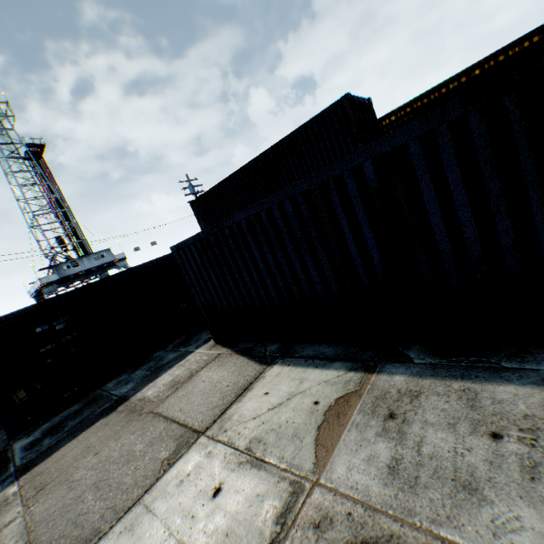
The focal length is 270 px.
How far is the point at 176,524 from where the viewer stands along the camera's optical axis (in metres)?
2.90

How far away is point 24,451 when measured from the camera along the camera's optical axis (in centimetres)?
604

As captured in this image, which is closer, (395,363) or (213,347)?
(395,363)

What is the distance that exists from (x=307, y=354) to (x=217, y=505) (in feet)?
9.12

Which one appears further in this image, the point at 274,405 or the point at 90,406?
the point at 90,406

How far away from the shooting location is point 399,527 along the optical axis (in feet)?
6.94

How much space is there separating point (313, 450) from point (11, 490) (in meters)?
5.61

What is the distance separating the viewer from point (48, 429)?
21.9 ft

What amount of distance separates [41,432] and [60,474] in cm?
300

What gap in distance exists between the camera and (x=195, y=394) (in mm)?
5414

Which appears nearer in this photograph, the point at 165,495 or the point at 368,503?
the point at 368,503

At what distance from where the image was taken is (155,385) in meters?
6.65

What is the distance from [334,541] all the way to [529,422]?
6.65 ft

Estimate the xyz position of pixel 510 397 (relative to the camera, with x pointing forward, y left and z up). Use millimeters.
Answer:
(2768, -2426, -1276)

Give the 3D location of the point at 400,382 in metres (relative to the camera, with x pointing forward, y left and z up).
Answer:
(3.55, -1.68, -1.45)

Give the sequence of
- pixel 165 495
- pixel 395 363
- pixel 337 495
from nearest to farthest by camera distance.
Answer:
pixel 337 495 → pixel 165 495 → pixel 395 363

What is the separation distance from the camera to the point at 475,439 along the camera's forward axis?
2.52 metres

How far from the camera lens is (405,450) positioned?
105 inches

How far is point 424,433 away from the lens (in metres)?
2.76

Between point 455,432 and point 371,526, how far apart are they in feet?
3.92

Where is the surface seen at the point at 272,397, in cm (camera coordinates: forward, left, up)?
(434, -1, -200)

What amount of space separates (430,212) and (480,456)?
104 inches

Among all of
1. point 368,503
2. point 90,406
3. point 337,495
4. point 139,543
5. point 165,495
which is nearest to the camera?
point 368,503
